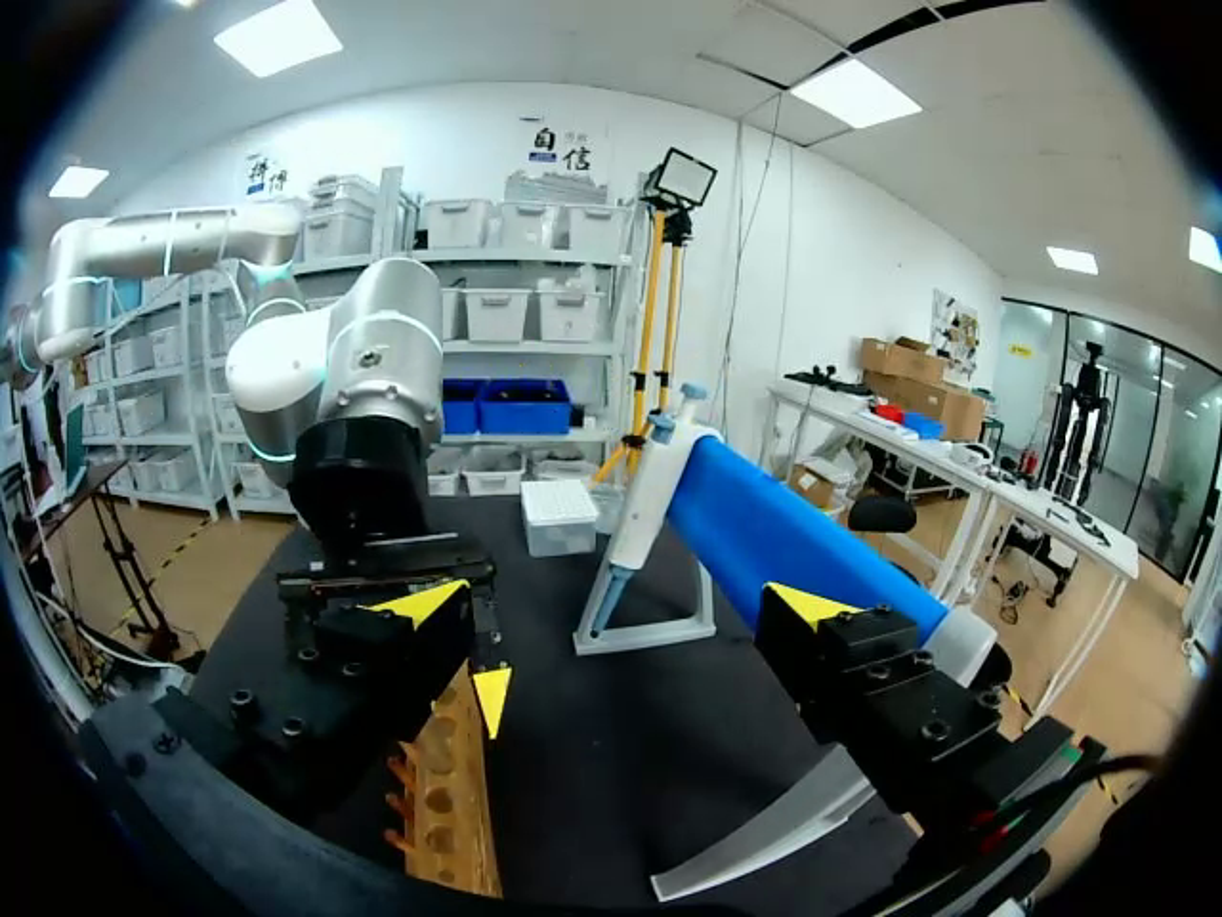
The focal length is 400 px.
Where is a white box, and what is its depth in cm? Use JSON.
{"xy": [558, 507], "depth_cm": 59.3}
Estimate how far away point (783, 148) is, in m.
2.166
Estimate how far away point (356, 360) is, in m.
0.221
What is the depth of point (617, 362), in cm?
228.0
